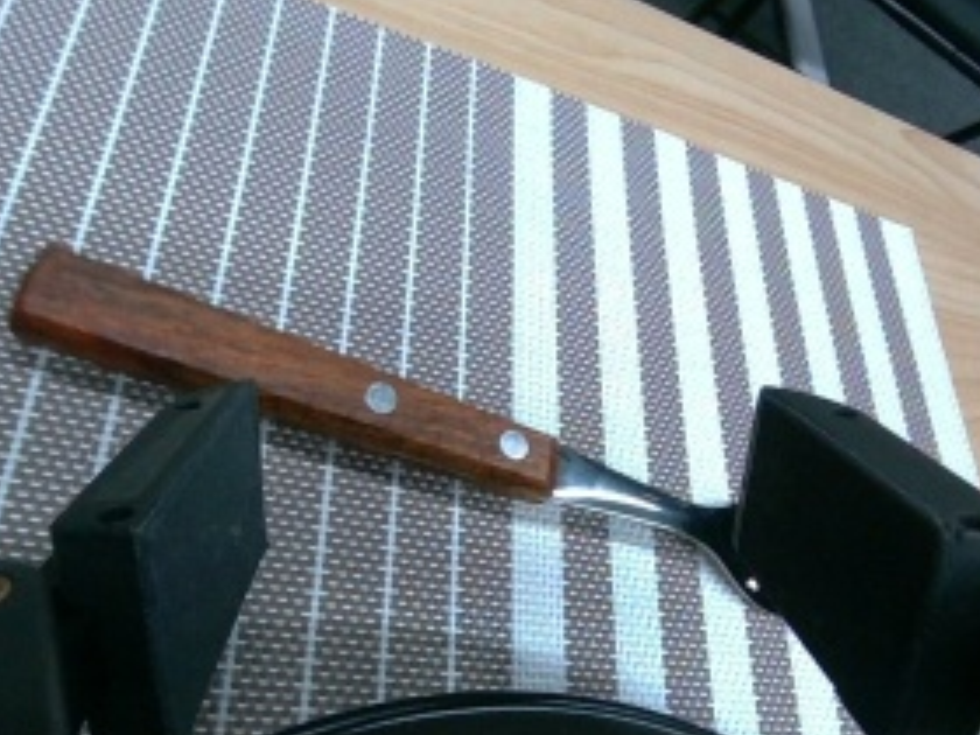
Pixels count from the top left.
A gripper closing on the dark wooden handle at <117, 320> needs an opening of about 0.6 in.
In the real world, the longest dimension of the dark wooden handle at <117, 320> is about 3.8 in.
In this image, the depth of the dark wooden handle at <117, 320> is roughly 4.9 in.
